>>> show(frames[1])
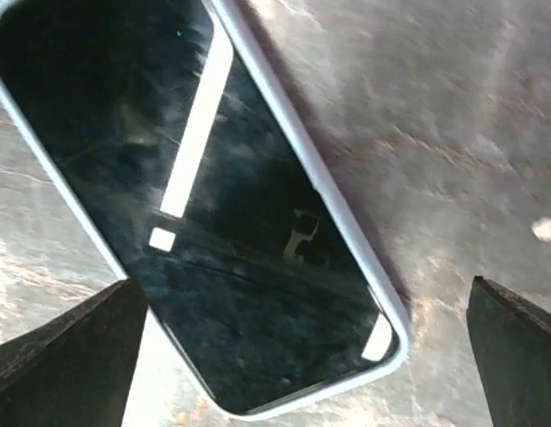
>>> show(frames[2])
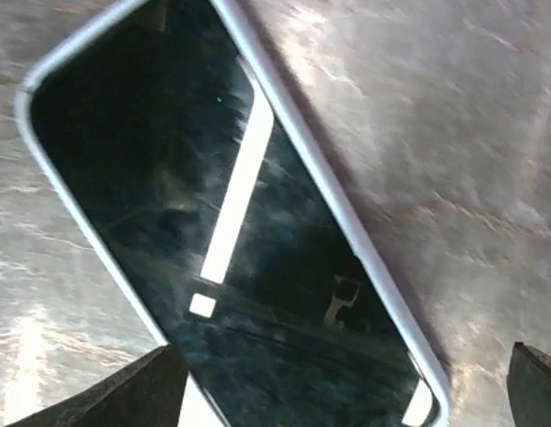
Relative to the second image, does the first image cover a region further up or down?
down
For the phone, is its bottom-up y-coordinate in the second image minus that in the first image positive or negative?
negative
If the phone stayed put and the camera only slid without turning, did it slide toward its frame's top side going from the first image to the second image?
yes
